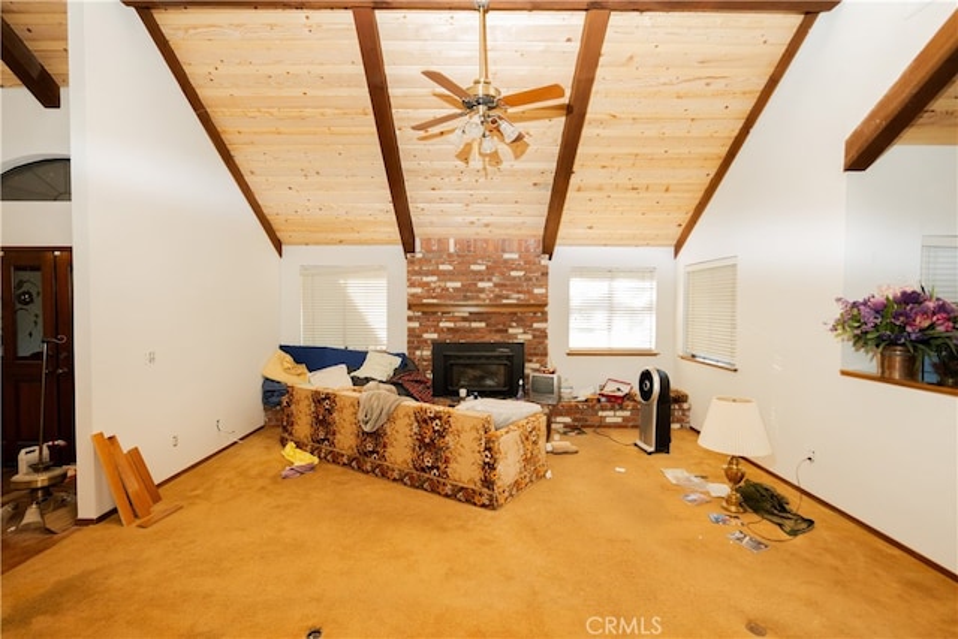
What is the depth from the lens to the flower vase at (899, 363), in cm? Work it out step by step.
Opposite edges: (879, 364), (919, 364)
Actual span across the line of sight ≈ 26.1 cm
Span in the image = 919 - 879 = 40 px
Focal length ≈ 440 px
Distance = focal length × actual span / span in the image = 440 × 26.1 / 40 = 287.1 cm
